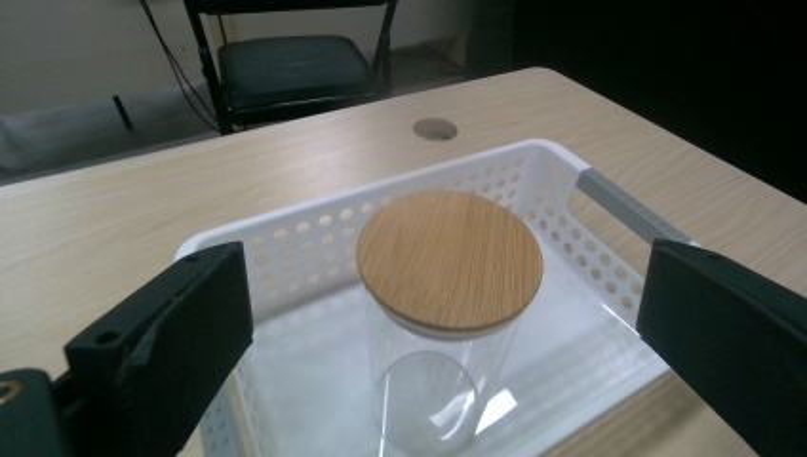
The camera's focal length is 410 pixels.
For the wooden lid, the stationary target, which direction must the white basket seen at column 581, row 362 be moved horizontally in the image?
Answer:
left
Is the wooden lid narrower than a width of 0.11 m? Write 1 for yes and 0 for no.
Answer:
1
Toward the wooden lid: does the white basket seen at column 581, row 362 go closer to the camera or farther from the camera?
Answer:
closer
